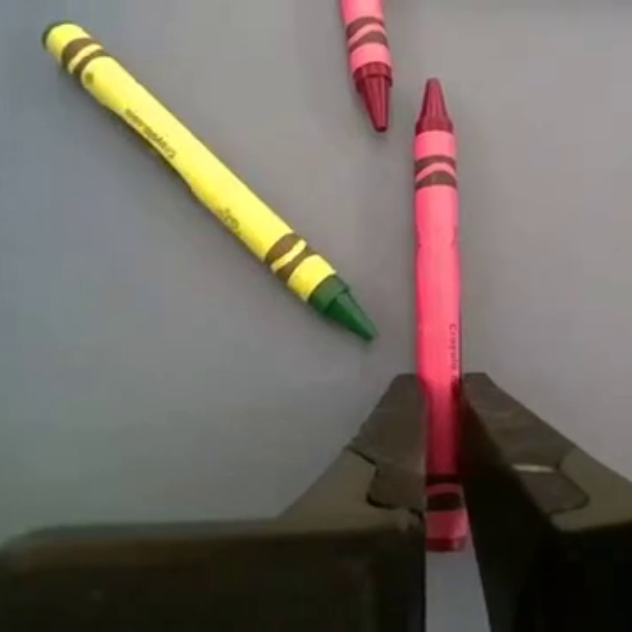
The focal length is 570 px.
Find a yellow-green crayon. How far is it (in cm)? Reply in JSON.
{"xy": [260, 229], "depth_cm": 10.7}
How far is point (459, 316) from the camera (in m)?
0.106
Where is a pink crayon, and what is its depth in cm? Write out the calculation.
Pixel: (436, 164)
Edge pixels: (431, 79), (446, 550)
Size in pixels = √((446 − 431)² + (550 − 79)²) = 471 px
True size ≈ 9.0 cm
Depth = focal length × true size / size in pixels = 570 × 9.0 / 471 = 10.9 cm
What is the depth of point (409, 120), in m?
0.119
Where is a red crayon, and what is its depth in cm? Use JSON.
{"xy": [374, 88], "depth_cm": 11.4}
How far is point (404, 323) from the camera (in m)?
0.111
